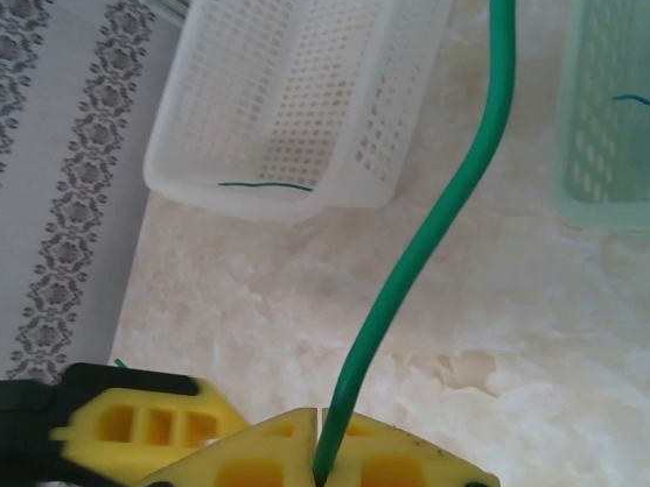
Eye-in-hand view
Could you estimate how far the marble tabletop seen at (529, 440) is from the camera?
25.6 cm
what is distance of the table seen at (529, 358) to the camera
26.7 cm
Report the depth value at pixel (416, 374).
31.3 cm
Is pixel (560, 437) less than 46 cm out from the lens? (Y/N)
Y
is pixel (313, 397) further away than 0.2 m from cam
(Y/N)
Y
